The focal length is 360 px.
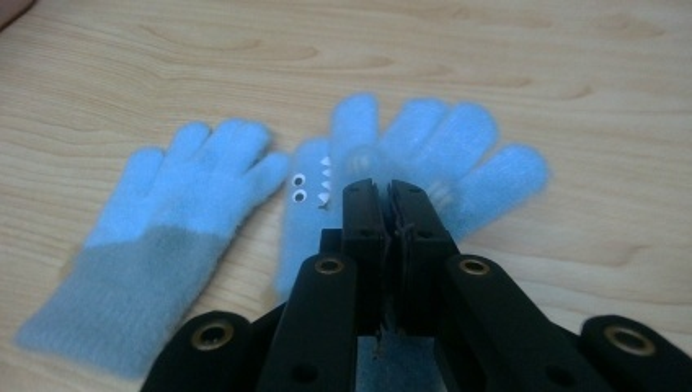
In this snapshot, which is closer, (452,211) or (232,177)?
(452,211)

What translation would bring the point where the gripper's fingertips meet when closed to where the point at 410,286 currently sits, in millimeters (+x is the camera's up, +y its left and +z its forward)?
(-13, -5, -36)

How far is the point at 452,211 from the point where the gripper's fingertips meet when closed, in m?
0.06

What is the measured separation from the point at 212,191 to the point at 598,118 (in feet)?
0.68

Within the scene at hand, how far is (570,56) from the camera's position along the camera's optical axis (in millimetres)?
220

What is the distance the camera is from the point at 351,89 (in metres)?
0.22

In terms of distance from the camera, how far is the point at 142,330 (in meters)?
0.14

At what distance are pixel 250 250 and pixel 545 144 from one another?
0.16m

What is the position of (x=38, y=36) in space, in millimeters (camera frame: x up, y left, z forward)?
(118, 228, 262)

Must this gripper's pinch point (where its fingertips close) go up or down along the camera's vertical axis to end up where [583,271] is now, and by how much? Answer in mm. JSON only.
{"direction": "down", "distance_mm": 27}

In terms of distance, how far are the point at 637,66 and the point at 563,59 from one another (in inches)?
1.64

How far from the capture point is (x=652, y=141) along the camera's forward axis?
0.18 m

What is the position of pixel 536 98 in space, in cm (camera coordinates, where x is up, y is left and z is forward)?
(5.6, -11.0, 20.4)

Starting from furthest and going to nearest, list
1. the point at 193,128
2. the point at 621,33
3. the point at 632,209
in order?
1. the point at 621,33
2. the point at 193,128
3. the point at 632,209

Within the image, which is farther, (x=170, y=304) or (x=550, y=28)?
(x=550, y=28)

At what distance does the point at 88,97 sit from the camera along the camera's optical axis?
8.90 inches

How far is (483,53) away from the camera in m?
0.23

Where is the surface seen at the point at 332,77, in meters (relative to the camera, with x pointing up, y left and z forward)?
(0.074, 0.008, 0.223)

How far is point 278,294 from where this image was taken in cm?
15.4

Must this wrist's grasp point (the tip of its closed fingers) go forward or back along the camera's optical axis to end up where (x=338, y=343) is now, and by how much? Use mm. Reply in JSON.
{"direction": "back", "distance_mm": 60}

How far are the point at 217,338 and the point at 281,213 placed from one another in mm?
121

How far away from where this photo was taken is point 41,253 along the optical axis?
0.17 m

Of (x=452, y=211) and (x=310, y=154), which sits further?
(x=310, y=154)

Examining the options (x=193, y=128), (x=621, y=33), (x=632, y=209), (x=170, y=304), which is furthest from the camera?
(x=621, y=33)

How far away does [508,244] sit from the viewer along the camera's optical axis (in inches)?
6.36

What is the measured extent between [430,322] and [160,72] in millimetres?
238
